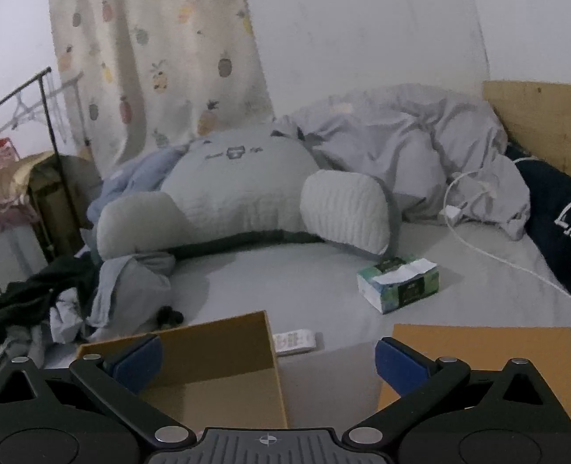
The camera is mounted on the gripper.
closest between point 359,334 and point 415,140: point 359,334
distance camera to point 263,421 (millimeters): 388
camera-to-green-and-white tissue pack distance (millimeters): 553
